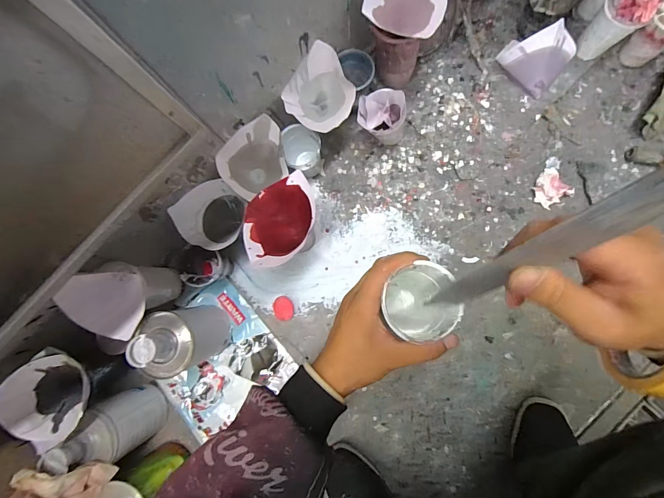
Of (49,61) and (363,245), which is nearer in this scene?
(49,61)

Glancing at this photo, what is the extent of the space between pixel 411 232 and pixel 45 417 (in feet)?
2.102

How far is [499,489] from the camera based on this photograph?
58.2cm

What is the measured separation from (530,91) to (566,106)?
0.242 ft

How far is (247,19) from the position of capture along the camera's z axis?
393 millimetres

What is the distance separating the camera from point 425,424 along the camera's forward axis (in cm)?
60.1

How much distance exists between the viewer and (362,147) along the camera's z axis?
2.171 ft

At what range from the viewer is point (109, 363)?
0.585 meters

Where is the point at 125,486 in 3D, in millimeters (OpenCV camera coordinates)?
(-303, 347, 497)

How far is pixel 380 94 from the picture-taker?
0.556m

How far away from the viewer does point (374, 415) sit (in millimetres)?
611

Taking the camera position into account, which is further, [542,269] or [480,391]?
[480,391]

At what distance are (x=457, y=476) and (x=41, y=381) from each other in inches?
26.94

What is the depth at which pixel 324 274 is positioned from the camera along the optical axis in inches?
25.39

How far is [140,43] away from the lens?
321 mm

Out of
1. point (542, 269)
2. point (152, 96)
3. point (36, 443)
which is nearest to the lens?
point (542, 269)

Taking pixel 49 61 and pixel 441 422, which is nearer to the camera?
pixel 49 61

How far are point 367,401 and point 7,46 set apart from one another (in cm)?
62.6

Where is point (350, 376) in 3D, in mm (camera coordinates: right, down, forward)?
(18, 120, 319)

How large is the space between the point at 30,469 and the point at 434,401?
59.8cm

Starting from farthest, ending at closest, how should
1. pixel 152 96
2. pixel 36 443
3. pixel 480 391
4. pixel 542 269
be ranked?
pixel 480 391, pixel 36 443, pixel 152 96, pixel 542 269

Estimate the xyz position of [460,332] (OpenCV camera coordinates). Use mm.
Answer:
(232, 152, 615)

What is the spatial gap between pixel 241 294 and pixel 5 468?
0.392m
